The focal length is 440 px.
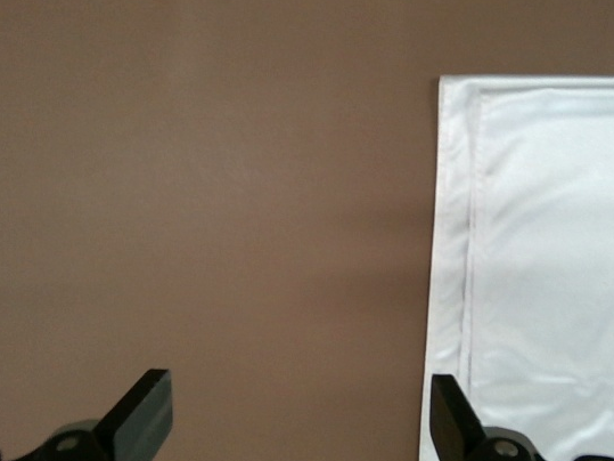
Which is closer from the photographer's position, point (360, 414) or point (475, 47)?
point (475, 47)

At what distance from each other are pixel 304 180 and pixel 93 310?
0.299 meters

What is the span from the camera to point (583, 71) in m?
0.492

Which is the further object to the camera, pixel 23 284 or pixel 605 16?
pixel 23 284

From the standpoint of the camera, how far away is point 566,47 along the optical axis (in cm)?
49.2

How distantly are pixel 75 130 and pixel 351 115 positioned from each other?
324 mm

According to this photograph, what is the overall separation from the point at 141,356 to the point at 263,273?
0.182 meters

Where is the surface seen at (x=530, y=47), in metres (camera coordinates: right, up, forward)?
(0.259, 0.212, 0.494)

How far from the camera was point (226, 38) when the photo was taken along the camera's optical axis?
0.512 metres

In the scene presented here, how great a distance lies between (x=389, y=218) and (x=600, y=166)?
25.8 centimetres

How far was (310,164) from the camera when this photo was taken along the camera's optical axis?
1.699 ft

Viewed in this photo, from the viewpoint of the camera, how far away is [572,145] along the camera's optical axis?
499mm

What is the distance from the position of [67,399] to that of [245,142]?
38.4 centimetres

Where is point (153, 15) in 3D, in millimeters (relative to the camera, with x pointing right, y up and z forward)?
(-177, 248, 514)

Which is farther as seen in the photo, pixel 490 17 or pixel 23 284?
pixel 23 284

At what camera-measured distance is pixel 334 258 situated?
52.5cm

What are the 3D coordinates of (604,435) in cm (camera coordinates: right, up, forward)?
(36.8, -25.4, 52.6)

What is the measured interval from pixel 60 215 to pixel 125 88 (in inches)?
6.65

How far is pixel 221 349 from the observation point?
1.775 ft

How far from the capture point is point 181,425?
55.1 cm

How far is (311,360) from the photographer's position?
537 millimetres
